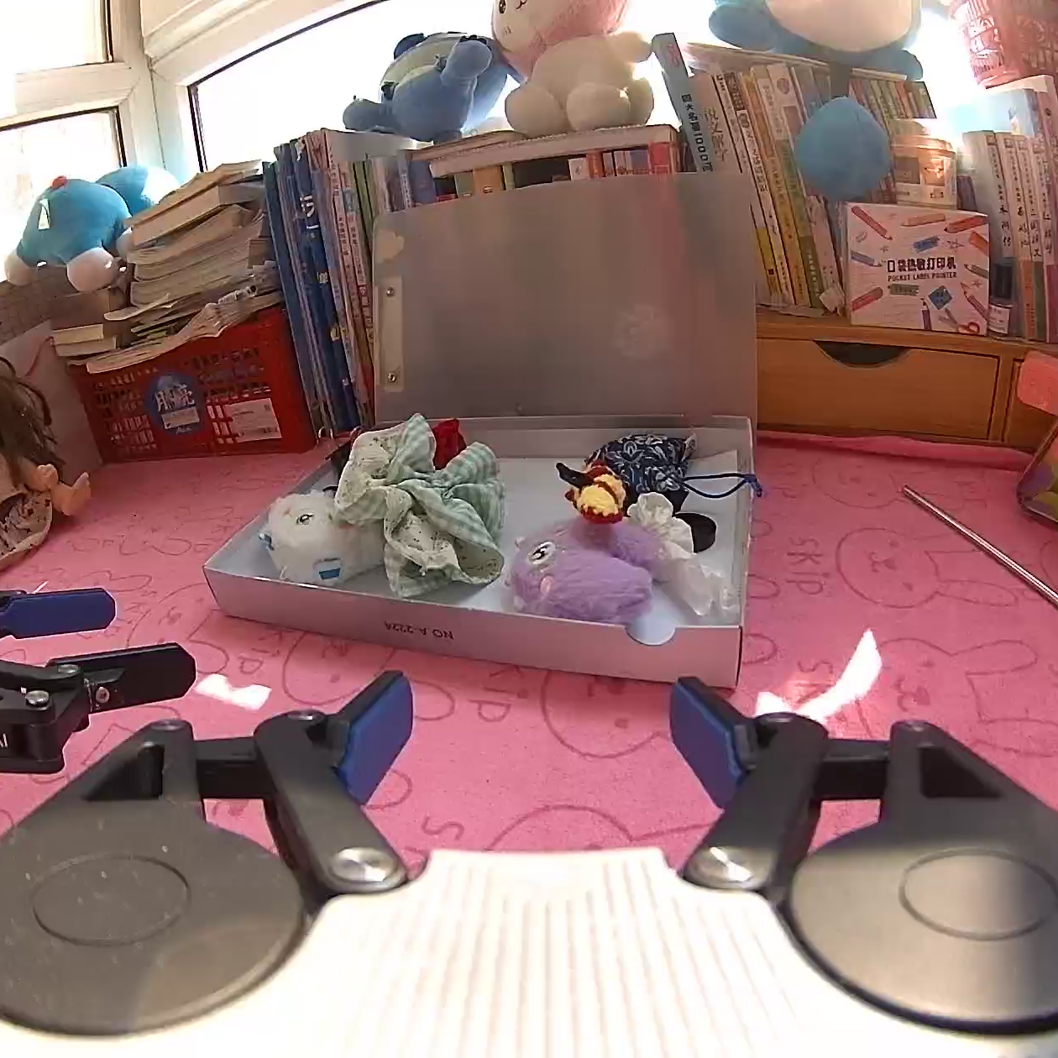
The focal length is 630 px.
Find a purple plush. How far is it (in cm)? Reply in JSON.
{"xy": [579, 570], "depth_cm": 27.6}
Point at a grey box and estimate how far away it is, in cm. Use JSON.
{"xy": [598, 308], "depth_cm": 44.4}
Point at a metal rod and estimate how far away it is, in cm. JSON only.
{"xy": [1037, 585], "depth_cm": 26.7}
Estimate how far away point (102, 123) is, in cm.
57.8
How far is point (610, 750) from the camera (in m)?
0.237
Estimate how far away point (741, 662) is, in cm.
25.0
